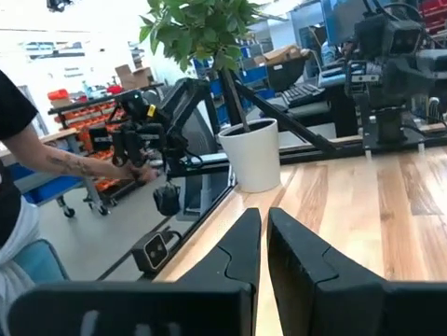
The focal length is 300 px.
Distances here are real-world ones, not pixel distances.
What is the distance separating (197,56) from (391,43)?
352mm

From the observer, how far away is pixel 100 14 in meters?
4.737

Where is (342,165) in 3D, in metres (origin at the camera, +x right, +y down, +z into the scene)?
(0.274, -0.005, 0.690)

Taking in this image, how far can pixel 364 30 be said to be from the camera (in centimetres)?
53.7

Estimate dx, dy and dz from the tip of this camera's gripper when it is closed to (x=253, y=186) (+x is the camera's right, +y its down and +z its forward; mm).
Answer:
(52, 21, 561)

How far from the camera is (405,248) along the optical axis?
1.219 feet

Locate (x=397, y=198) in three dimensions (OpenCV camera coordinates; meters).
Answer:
(0.287, 0.050, 0.486)

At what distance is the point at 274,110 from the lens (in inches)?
29.53

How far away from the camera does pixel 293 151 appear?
0.825 meters

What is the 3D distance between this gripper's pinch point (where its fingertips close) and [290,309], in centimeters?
3.5

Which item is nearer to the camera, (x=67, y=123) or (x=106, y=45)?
(x=67, y=123)

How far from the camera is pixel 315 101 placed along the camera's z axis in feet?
3.891

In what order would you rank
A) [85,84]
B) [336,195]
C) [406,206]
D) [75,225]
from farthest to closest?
[85,84]
[75,225]
[336,195]
[406,206]

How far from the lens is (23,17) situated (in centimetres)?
427.4

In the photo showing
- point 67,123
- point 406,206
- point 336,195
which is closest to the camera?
point 406,206

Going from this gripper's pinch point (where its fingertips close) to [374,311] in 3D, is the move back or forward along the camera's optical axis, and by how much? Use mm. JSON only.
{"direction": "back", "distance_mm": 69}

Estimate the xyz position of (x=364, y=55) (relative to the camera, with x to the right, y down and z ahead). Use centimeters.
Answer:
(26.0, -20.7, 54.8)

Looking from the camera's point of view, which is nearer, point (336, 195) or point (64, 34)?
point (336, 195)

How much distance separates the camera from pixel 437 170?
538 millimetres

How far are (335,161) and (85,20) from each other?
5107mm

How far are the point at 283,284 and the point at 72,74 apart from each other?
5352 mm

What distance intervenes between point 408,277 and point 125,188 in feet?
12.221

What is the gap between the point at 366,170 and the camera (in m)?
0.624

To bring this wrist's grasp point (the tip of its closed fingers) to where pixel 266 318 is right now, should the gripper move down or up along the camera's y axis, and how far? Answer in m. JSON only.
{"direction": "down", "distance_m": 0.146}

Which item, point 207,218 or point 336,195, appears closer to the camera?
point 336,195

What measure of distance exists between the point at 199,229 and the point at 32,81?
4.848 meters

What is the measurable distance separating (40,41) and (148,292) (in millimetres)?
5432
